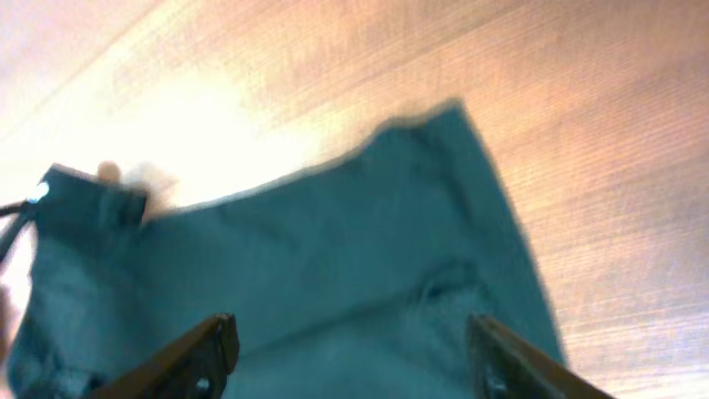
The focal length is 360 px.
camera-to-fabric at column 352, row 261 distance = 28.8 cm.
